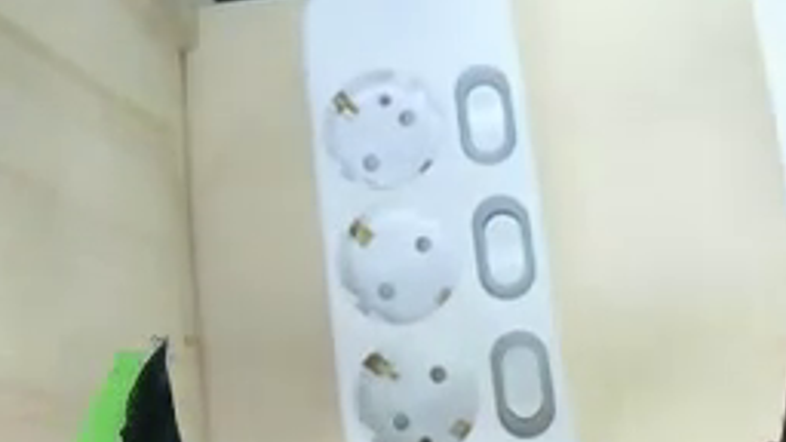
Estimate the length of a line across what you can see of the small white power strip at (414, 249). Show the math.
Real size: about 6.8 cm
Endpoints: (325, 263), (541, 231)
Size in pixels = sqrt((541 - 325)^2 + (263 - 231)^2) = 218 px
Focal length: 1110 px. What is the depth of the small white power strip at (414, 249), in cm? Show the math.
Depth = focal length * real size / size in pixels = 1110 * 6.8 / 218 = 34.6 cm
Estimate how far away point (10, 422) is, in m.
0.223
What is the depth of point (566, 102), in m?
0.388
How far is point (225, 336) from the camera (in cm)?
37.1
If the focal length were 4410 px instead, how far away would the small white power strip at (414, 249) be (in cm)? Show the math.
Depth = focal length * real size / size in pixels = 4410 * 6.8 / 218 = 137.6 cm
